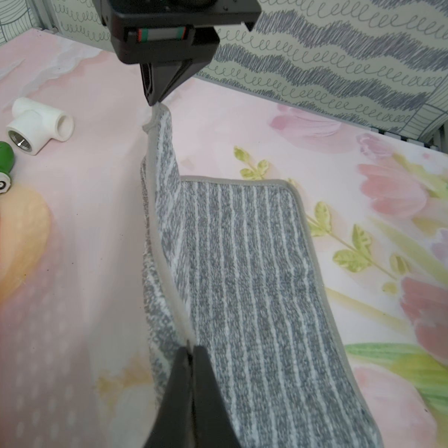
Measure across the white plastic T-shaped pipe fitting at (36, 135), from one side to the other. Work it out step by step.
True size ≈ 5.7 cm
Edge pixels: (30, 154), (47, 105)
Size in pixels = √((47 − 30)² + (154 − 105)²) = 52 px
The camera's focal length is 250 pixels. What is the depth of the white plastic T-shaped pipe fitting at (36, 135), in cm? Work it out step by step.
Depth = focal length × true size ÷ size in pixels = 250 × 5.7 ÷ 52 = 27.4 cm
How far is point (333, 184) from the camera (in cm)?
28.2
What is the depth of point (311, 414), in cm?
17.3
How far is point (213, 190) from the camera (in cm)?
27.3
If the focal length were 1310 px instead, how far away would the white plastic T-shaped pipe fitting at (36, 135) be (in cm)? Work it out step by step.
Depth = focal length × true size ÷ size in pixels = 1310 × 5.7 ÷ 52 = 143.6 cm
